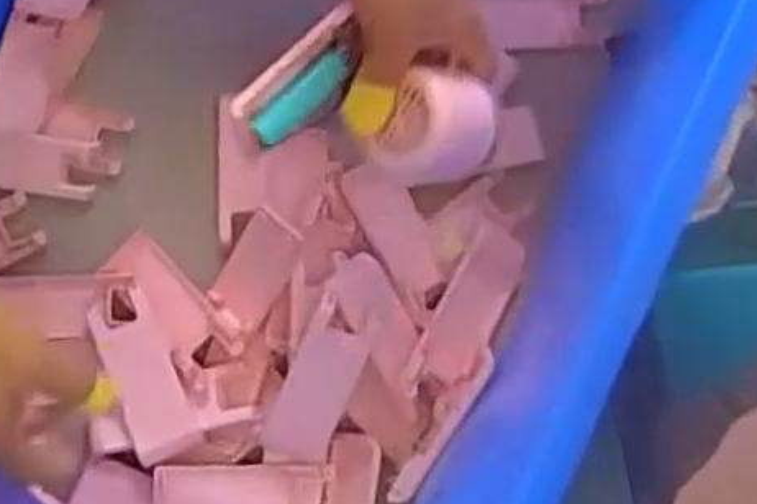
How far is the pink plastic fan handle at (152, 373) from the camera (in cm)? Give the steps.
Endpoints: (106, 283), (176, 458)
True span ≈ 11.3 cm
Apparent span = √((176 − 106)² + (458 − 283)²) = 188 px
Focal length ≈ 1040 px
Distance = focal length × true span ÷ apparent span = 1040 × 11.3 ÷ 188 = 62.5 cm
